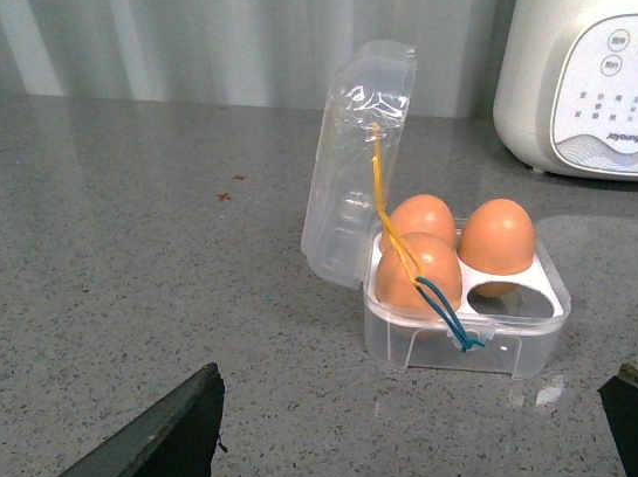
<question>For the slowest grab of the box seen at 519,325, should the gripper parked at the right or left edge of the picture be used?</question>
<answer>left</answer>
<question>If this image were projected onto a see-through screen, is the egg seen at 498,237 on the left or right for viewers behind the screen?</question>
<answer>left</answer>
